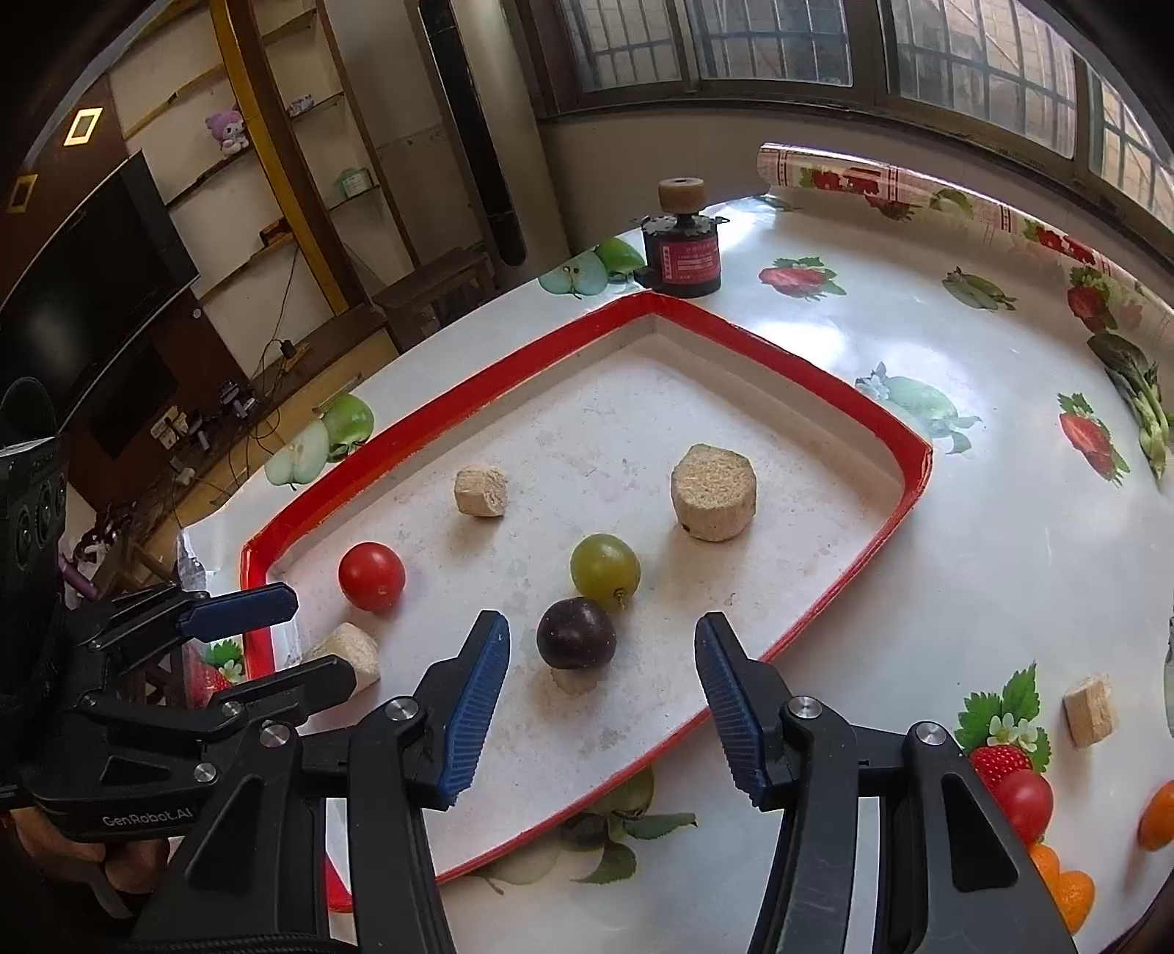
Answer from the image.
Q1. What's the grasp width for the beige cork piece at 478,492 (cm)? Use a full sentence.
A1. To grasp the beige cork piece at 478,492, the gripper must open about 2.5 centimetres.

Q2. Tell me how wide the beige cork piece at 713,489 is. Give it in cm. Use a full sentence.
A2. The true width of the beige cork piece at 713,489 is 3.3 centimetres.

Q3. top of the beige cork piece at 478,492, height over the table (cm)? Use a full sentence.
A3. Measured up from the table, the highest point of the beige cork piece at 478,492 is at 2.2 centimetres.

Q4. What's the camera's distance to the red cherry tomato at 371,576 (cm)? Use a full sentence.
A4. The distance between the lens and the red cherry tomato at 371,576 is 17.6 centimetres.

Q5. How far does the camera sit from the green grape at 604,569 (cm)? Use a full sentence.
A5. The distance between the lens and the green grape at 604,569 is 16.1 centimetres.

